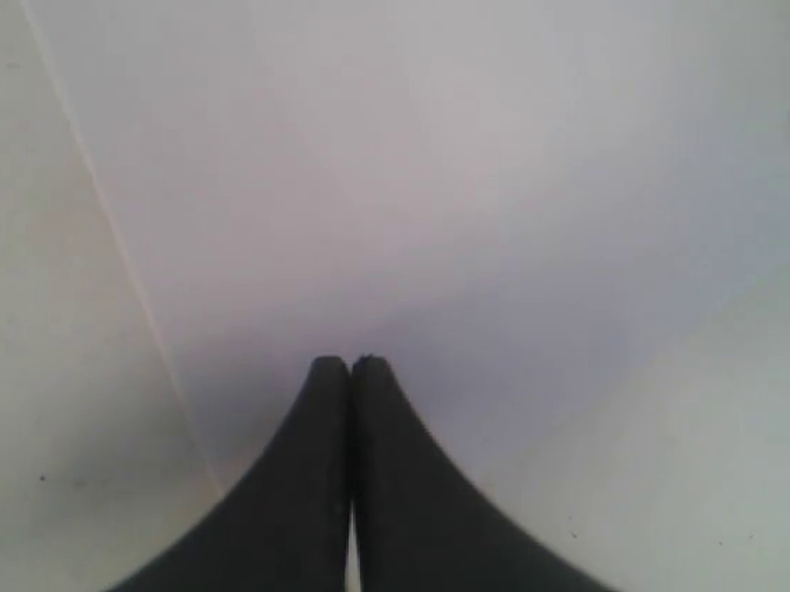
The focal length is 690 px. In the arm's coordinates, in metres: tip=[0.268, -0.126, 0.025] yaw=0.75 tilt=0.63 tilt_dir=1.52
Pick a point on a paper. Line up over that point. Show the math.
Paper: pixel (454, 130)
Where the gripper would land: (321, 398)
Gap right in the picture ≈ 0.032 m
Gap up in the picture ≈ 0.053 m
Picture right, in the arm's axes = (cos(yaw), sin(yaw)) = (cos(0.75), sin(0.75)) = (0.732, 0.682)
Picture up, in the arm's axes = (-sin(yaw), cos(yaw)) = (-0.682, 0.732)
Move = gap right * picture right + gap up * picture up = 0.032 * (0.732, 0.682) + 0.053 * (-0.682, 0.732) = (-0.013, 0.061) m
New position = tip + move = (0.268, -0.126) + (-0.013, 0.061) = (0.255, -0.065) m
Distance to move = sqrt((-0.013)^2 + 0.061^2) = 0.062 m
Lined up before moving (within 0.02 m)? 0.062 >= 0.02, so no
